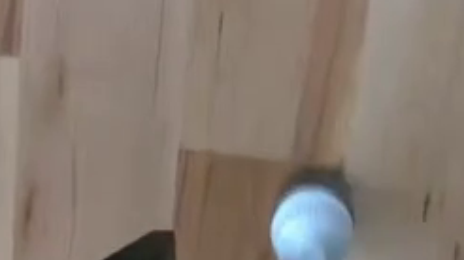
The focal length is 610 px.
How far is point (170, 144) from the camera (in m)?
0.161
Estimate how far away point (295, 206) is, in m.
0.130
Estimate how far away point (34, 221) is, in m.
0.167
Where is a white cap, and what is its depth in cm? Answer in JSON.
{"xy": [310, 221], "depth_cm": 12.5}
